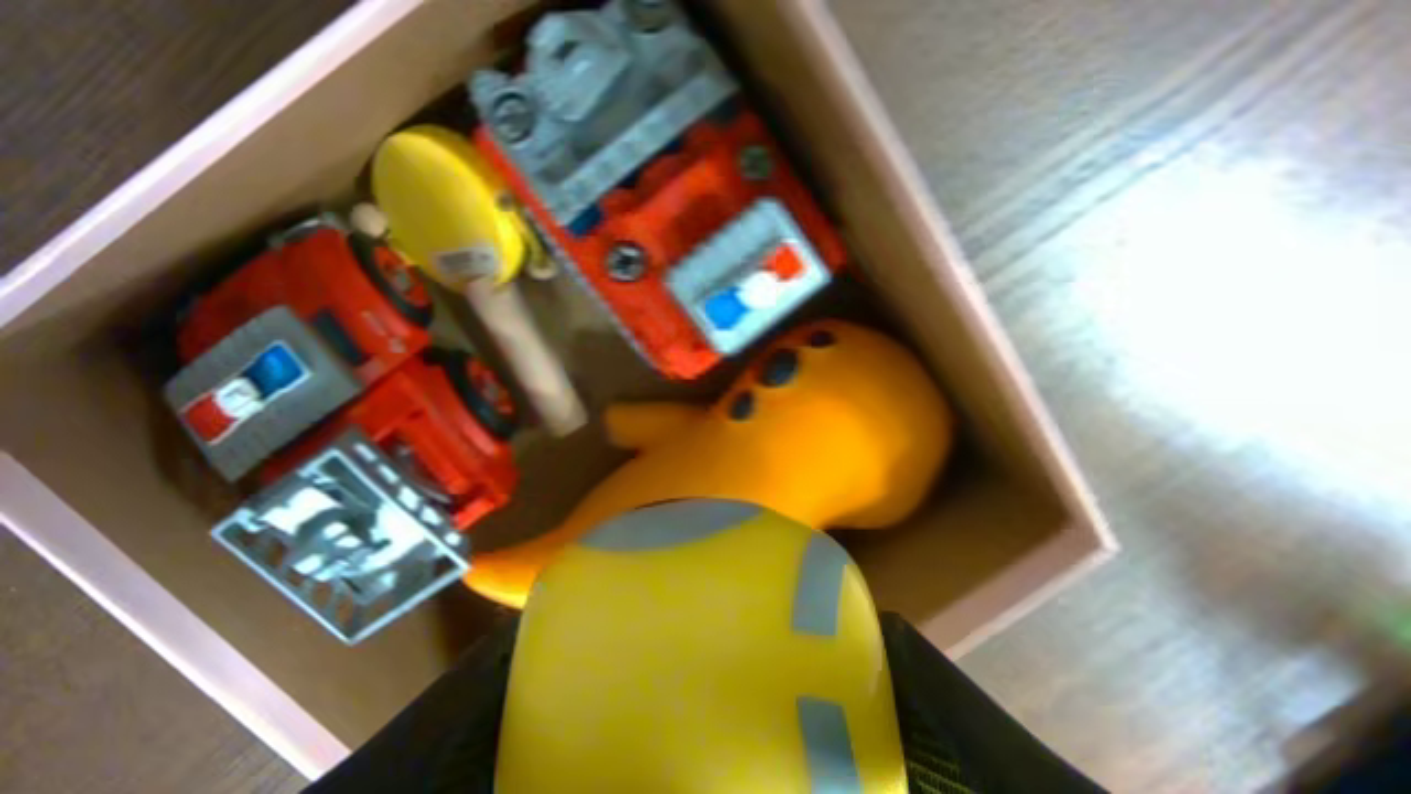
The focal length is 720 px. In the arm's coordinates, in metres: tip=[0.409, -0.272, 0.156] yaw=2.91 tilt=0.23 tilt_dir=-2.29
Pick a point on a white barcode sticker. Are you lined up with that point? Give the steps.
White barcode sticker: pixel (468, 263)
Where the gripper would land: (653, 380)
Error right in the picture ≈ -0.055 m
Error up in the picture ≈ 0.041 m
Picture right, in the arm's axes = (cos(yaw), sin(yaw)) = (cos(2.91), sin(2.91)) = (-0.973, 0.230)
Picture up, in the arm's axes = (-sin(yaw), cos(yaw)) = (-0.230, -0.973)
Move = error right × picture right + error up × picture up = -0.055 × (-0.973, 0.230) + 0.041 × (-0.230, -0.973) = (0.044, -0.053) m
Goal = tip + move = (0.409, -0.272) + (0.044, -0.053) = (0.453, -0.325) m
Length of the move = √(0.044² + (-0.053)²) = 0.069 m
Lined up (within 0.02 m)? 0.069 ≥ 0.02, so no
